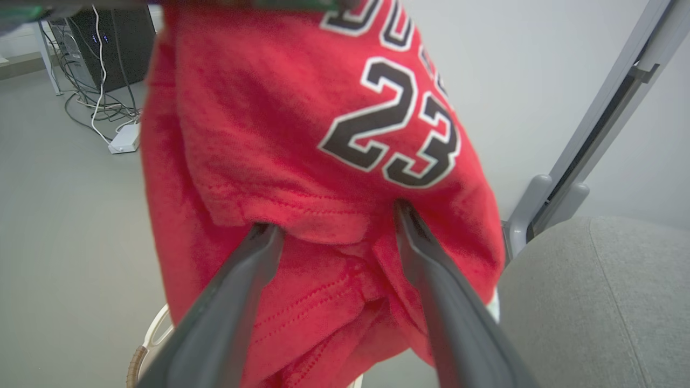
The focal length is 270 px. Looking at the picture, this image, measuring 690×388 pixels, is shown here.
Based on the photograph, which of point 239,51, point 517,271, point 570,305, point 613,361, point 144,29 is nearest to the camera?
point 239,51

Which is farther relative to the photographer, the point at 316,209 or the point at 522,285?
the point at 522,285

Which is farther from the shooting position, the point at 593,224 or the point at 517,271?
the point at 517,271

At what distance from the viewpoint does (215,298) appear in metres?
0.064

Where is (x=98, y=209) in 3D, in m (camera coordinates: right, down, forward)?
(-0.737, 0.053, 0.768)

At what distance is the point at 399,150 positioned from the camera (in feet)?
0.265

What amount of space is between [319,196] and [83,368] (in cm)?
68.9

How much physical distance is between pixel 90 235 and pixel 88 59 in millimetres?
1155

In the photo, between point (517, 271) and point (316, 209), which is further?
point (517, 271)

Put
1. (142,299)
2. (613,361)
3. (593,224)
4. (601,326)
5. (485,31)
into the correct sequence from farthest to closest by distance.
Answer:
(142,299) → (485,31) → (593,224) → (601,326) → (613,361)

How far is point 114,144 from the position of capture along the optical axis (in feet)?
3.296

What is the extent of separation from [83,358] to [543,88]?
1.039 m

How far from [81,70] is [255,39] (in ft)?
6.320

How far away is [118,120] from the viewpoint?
1.197 meters

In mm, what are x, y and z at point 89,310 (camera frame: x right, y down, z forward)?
(-546, 256, 540)

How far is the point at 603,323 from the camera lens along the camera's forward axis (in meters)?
0.240

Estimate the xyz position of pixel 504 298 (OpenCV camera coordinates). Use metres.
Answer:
(0.266, 0.174, 0.421)

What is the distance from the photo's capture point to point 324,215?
0.308 ft

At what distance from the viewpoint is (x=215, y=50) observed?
0.238ft

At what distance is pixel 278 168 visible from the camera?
0.084 meters

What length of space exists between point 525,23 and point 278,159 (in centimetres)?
59.2

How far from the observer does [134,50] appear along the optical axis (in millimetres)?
1501

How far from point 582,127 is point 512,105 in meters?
0.144
